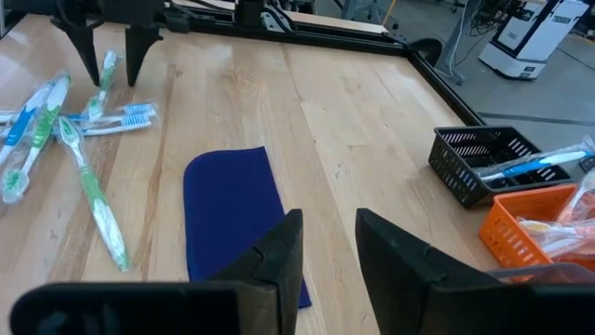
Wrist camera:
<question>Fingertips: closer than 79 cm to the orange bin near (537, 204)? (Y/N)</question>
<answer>Y</answer>
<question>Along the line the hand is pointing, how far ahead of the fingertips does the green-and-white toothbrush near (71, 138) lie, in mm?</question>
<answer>Approximately 208 mm</answer>
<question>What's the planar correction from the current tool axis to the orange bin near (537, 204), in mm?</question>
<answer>Right: 271 mm, down: 106 mm</answer>
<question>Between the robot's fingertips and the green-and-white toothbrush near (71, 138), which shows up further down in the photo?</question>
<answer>The robot's fingertips</answer>
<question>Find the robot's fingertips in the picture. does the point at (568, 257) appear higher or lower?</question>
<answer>Lower</answer>
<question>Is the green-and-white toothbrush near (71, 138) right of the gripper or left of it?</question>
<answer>Left</answer>
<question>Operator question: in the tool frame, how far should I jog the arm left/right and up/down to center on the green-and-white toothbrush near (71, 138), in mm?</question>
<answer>Left: 249 mm, down: 23 mm</answer>
